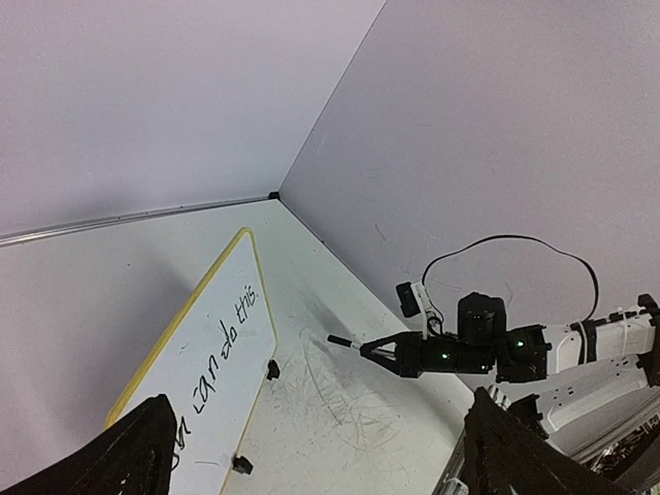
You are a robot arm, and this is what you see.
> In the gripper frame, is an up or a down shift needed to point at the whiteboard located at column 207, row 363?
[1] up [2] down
[2] down
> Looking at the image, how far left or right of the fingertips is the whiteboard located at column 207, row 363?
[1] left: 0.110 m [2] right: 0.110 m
[1] left: 0.110 m
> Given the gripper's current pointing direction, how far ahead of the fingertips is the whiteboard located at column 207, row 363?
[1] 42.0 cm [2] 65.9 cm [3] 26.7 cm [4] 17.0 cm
[4] 17.0 cm
